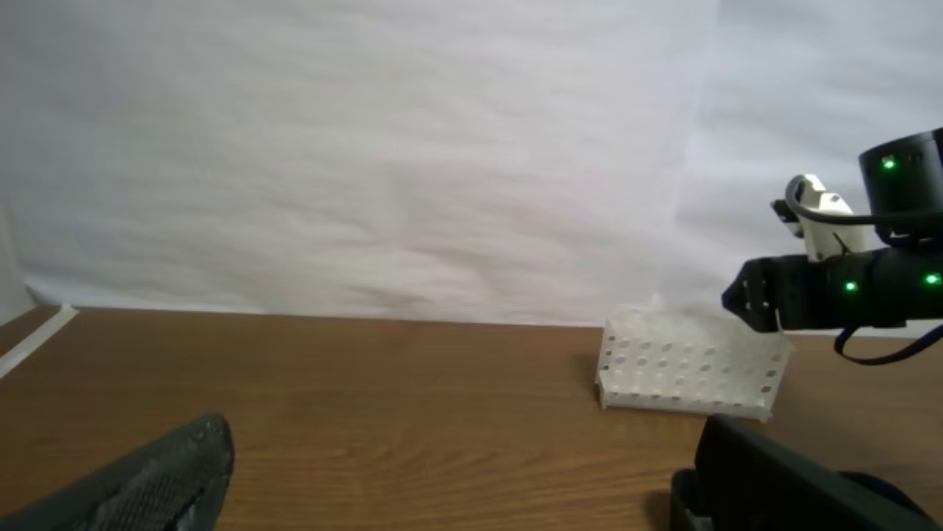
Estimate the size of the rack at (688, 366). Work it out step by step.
Physical size ≈ 19.2 cm
Edge pixels: (599, 354), (784, 371)
Apparent size = √((784 - 599)² + (371 - 354)²) = 186 px
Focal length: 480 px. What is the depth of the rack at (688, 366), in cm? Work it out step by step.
Depth = focal length · physical size / apparent size = 480 · 19.2 / 186 = 49.5 cm
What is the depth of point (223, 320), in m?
0.655
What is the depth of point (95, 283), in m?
0.661
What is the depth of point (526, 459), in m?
0.440
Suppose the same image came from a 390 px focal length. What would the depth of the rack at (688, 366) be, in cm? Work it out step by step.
Depth = focal length · physical size / apparent size = 390 · 19.2 / 186 = 40.3 cm
